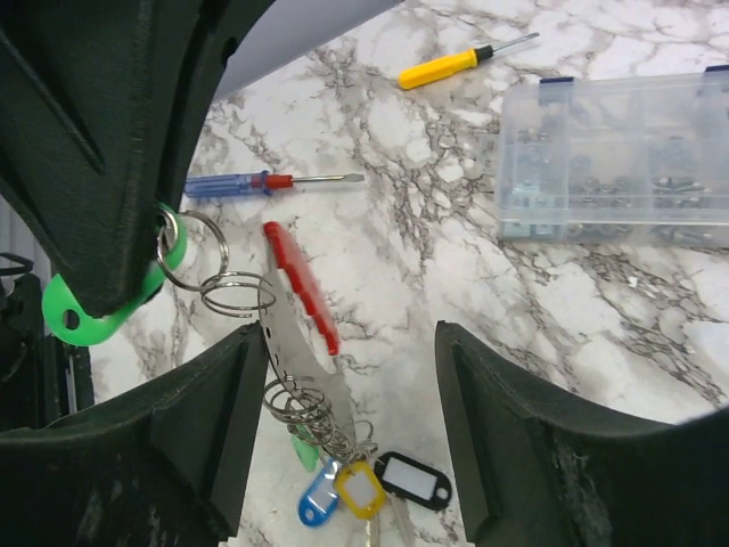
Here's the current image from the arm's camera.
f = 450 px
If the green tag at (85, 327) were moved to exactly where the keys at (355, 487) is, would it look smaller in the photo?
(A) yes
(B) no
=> (A) yes
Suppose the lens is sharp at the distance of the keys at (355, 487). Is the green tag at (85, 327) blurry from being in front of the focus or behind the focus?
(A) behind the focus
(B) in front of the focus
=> (B) in front of the focus
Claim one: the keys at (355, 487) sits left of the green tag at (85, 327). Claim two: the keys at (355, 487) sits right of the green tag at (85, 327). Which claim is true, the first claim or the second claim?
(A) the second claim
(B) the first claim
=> (A) the second claim
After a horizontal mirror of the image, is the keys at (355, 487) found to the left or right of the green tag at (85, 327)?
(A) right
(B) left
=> (B) left
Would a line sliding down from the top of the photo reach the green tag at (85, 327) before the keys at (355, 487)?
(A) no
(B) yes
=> (B) yes
